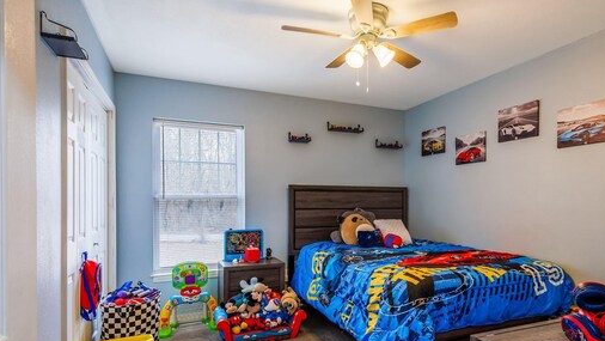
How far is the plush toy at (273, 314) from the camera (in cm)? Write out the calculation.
Endpoints: (269, 299), (280, 325)
Actual size ≈ 25.3 cm
Size in the image = sqrt((280 - 269)^2 + (325 - 299)^2) = 28 px
Focal length ≈ 340 px
Distance from the camera = focal length * actual size / size in the image = 340 * 25.3 / 28 = 307.2 cm
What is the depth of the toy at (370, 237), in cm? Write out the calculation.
Endpoints: (356, 237), (381, 237)
Actual size ≈ 26.3 cm
Size in the image = 381 - 356 = 25 px
Distance from the camera = focal length * actual size / size in the image = 340 * 26.3 / 25 = 357.7 cm
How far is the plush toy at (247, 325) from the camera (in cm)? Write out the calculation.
Endpoints: (229, 326), (263, 320)
Actual size ≈ 30.1 cm
Size in the image = sqrt((263 - 229)^2 + (326 - 320)^2) = 35 px
Distance from the camera = focal length * actual size / size in the image = 340 * 30.1 / 35 = 292.4 cm
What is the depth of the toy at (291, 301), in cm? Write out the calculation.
Endpoints: (282, 291), (298, 310)
Actual size ≈ 22.4 cm
Size in the image = sqrt((298 - 282)^2 + (310 - 291)^2) = 25 px
Distance from the camera = focal length * actual size / size in the image = 340 * 22.4 / 25 = 304.6 cm
